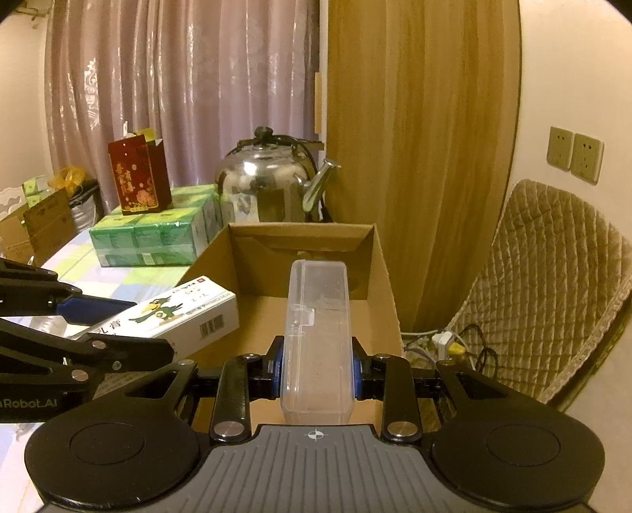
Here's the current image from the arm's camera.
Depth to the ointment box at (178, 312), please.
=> 16.0 centimeters
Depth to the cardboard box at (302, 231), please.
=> 40.3 centimeters
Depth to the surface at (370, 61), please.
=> 52.9 centimeters
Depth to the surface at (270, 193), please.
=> 55.3 centimeters
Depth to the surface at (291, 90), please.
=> 125.9 centimeters
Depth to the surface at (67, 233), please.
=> 114.4 centimeters
